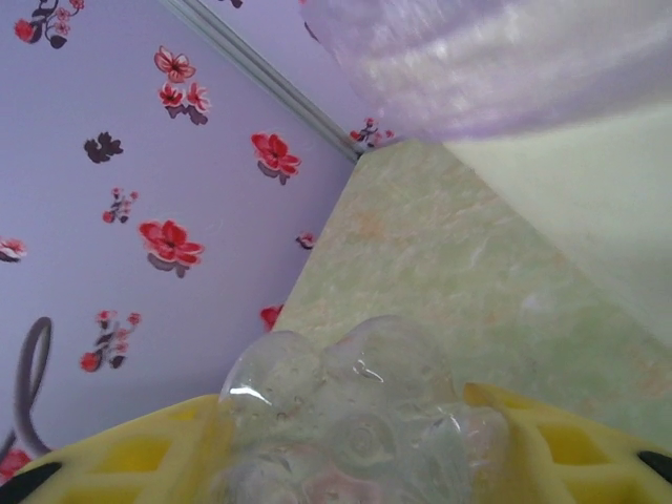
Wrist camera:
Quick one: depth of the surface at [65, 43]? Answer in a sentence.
In camera coordinates, the surface at [65, 43] has a depth of 65 cm.
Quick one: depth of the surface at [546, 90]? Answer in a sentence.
In camera coordinates, the surface at [546, 90] has a depth of 9 cm.
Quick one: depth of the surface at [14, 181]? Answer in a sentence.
In camera coordinates, the surface at [14, 181] has a depth of 61 cm.
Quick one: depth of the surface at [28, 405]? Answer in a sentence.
In camera coordinates, the surface at [28, 405] has a depth of 62 cm.
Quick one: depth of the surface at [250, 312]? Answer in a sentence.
In camera coordinates, the surface at [250, 312] has a depth of 81 cm.
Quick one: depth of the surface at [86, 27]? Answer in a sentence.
In camera coordinates, the surface at [86, 27] has a depth of 66 cm.
